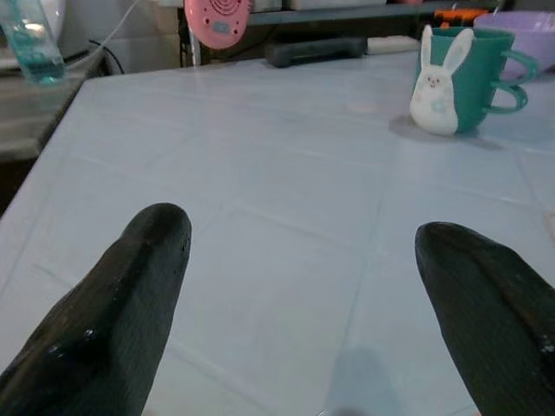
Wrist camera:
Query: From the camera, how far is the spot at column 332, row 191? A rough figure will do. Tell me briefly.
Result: The spot at column 332, row 191 sits about 11in away.
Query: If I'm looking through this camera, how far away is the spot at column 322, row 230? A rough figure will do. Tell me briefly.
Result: The camera is 9in from the spot at column 322, row 230.
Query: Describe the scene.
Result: Two dark gripper fingers reach in over a table with a white, creased covering. Toward the back right is a green mug with a white rabbit on it, near a purple container. A pink object with small holes and a dark-handled item are along the far edge, and a clear bluish bottle-like object is at the upper left.
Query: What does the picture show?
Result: It shows a gripper's view of a mostly empty white tabletop, with a few household items along its far side.
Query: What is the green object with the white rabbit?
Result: It is a mug.
